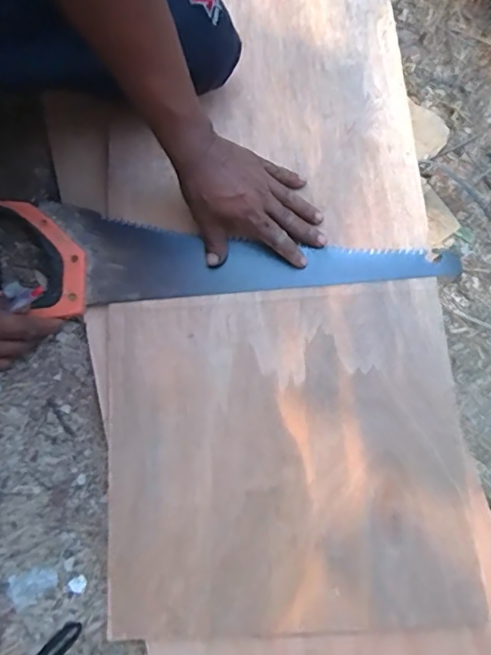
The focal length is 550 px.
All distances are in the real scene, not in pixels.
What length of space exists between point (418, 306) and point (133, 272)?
0.30 metres

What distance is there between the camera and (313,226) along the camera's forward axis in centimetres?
56.8

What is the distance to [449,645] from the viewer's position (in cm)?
53.4

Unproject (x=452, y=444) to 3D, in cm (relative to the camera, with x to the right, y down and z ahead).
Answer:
(19.9, 10.8, 54.4)

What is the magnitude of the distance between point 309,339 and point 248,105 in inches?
10.61

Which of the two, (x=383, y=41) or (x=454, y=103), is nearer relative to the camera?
(x=383, y=41)

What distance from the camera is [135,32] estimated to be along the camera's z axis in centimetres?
38.5

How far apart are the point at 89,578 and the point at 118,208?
366mm

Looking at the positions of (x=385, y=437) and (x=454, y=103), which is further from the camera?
(x=454, y=103)

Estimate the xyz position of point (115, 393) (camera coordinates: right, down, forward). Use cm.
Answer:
(-12.8, 6.2, 56.0)

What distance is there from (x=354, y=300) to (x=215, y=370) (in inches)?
6.23

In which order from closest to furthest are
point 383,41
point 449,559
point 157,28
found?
point 157,28, point 449,559, point 383,41

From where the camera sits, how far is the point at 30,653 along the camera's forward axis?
537 millimetres

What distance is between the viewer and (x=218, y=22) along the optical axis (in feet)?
1.67

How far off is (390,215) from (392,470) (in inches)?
10.05

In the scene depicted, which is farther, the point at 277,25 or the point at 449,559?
the point at 277,25

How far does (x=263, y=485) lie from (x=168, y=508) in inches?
3.61

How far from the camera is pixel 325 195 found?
579mm

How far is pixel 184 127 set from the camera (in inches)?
18.06

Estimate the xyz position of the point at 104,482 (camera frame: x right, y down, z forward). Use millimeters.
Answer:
(-140, 149, 575)

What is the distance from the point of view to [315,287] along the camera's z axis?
1.862ft

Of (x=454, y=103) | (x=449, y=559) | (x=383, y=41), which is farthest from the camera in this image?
(x=454, y=103)

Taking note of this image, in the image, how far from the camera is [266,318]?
22.30 inches
